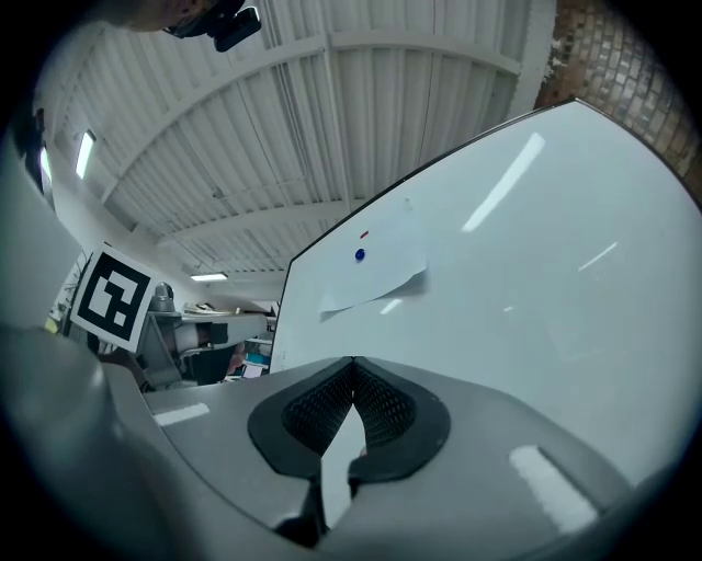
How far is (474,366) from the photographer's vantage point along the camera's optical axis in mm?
157

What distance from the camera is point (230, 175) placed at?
1.447 m

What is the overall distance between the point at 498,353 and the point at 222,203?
8.988 feet

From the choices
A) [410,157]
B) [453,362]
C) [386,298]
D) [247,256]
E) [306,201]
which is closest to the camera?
[453,362]

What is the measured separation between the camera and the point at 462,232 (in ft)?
0.748

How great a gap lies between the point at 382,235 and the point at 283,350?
485mm

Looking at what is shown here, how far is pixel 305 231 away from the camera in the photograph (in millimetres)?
2301

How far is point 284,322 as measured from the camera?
589 mm

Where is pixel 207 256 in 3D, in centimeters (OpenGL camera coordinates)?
(-308.8, 43.9, -288.3)

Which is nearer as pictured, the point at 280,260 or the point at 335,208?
the point at 335,208

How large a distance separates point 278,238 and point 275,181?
102.2cm

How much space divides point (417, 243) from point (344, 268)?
0.198 metres

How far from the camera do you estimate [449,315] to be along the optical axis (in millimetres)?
205

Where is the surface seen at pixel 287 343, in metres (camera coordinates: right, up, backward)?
(-0.212, -0.221, -0.510)

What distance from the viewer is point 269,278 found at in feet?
10.841

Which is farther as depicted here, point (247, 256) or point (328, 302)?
point (247, 256)

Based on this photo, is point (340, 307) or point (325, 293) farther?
point (325, 293)

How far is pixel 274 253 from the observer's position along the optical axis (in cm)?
281.9

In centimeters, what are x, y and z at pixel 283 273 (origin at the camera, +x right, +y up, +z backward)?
(-142.6, 8.3, -331.7)

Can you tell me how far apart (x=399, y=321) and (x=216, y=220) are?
2.907 meters

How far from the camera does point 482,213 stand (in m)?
0.211

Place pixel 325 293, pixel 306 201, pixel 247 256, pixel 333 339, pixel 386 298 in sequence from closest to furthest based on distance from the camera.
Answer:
pixel 386 298
pixel 333 339
pixel 325 293
pixel 306 201
pixel 247 256

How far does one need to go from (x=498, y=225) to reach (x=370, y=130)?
1492 mm
